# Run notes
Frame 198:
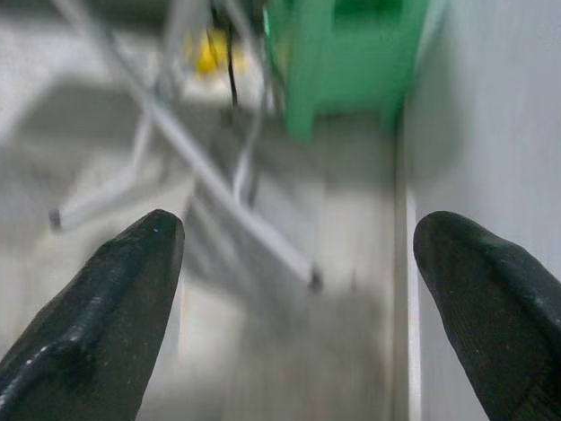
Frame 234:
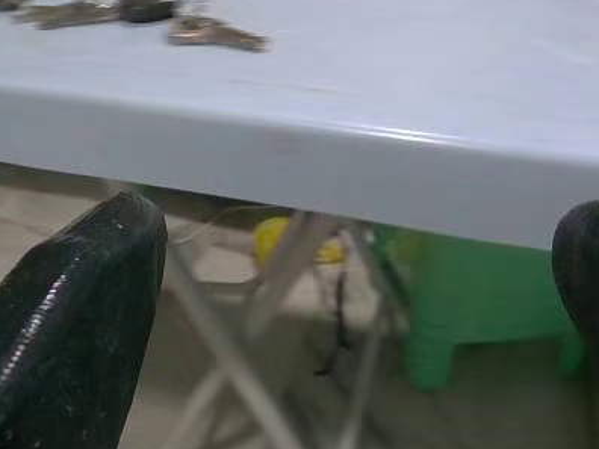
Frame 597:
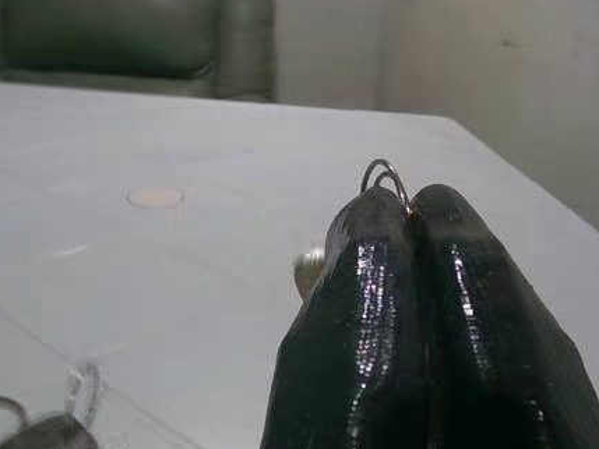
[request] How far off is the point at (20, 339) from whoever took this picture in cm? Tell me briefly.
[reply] Close to 30.6 cm.
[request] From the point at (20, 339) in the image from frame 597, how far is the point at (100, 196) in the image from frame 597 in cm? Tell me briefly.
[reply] About 19.4 cm.
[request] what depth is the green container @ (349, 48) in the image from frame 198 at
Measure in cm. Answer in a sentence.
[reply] That's 83.3 cm.
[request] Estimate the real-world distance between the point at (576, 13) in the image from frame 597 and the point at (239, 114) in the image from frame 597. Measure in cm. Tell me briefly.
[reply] Roughly 50.5 cm in a straight line.
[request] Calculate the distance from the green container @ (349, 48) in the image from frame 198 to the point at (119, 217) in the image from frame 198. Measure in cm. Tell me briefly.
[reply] Around 65.9 cm, point to point.
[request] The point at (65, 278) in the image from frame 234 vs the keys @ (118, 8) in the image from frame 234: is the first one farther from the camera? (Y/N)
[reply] N.
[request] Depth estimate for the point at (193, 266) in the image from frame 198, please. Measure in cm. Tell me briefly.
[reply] Approximately 78.8 cm.
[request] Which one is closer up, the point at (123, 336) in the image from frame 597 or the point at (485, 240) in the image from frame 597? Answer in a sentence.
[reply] I'd say the point at (485, 240) in the image from frame 597.
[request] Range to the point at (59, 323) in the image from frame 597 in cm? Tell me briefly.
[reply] 32.0 cm from the camera.
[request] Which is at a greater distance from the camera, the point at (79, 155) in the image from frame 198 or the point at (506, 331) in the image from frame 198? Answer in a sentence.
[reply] I think the point at (79, 155) in the image from frame 198.
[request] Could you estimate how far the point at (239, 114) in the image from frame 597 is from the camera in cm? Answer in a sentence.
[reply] I'd estimate 84.6 cm.
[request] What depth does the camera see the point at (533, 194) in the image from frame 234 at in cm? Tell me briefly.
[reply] Roughly 22.9 cm from the viewpoint.
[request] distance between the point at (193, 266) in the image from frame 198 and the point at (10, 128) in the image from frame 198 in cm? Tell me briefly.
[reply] Around 68.1 cm, point to point.
